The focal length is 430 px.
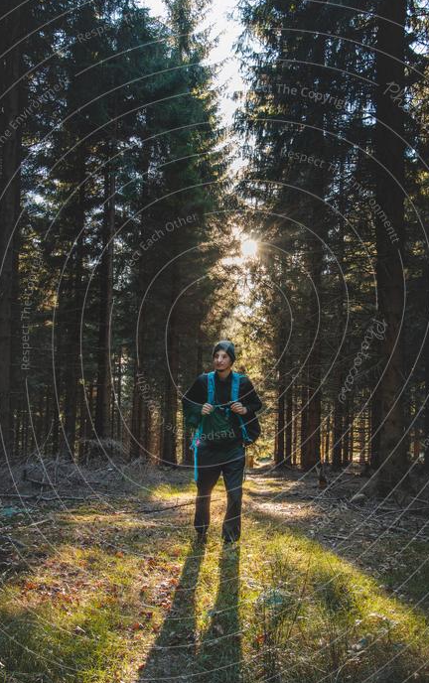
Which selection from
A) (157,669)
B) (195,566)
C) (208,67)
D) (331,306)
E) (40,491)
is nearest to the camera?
(157,669)

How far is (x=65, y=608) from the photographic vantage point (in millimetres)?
4107

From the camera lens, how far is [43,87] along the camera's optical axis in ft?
36.4

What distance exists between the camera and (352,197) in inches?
421

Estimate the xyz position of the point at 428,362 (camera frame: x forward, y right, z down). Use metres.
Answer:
(17.06, 8.69, 0.87)

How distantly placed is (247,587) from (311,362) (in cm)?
1176

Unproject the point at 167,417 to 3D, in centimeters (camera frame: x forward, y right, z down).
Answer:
(1886, -207, 337)

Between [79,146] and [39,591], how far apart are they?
46.5ft

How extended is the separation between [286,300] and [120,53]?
10.0 meters

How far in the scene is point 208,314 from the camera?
22.1 metres

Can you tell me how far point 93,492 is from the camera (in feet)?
32.3

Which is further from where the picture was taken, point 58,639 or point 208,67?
point 208,67

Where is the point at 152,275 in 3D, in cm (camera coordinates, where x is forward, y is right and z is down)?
(1911, -271, -288)

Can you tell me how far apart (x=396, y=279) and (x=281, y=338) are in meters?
9.85

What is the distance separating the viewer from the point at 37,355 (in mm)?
19145

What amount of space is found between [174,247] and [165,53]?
677 centimetres

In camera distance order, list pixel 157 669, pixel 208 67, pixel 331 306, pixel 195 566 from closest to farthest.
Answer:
pixel 157 669
pixel 195 566
pixel 331 306
pixel 208 67

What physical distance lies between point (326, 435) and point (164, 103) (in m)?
18.6

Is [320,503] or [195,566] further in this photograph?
[320,503]

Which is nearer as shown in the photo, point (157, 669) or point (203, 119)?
point (157, 669)

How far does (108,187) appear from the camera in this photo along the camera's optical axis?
15.9 metres

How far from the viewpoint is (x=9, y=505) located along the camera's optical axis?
7.36 meters

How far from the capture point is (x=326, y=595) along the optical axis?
4.58m
